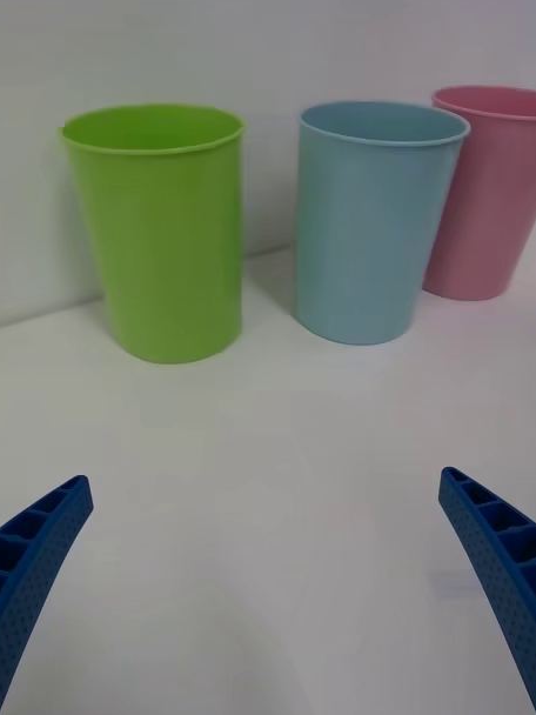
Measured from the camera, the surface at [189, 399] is 46.3 centimeters away.
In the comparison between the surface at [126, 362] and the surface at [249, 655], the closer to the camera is the surface at [249, 655].
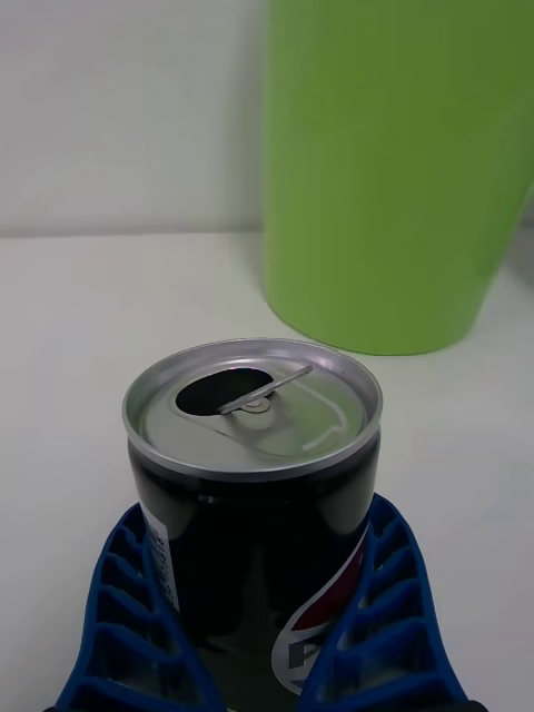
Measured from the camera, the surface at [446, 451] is 21.2 centimeters away.
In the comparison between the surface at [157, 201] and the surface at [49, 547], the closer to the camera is the surface at [49, 547].
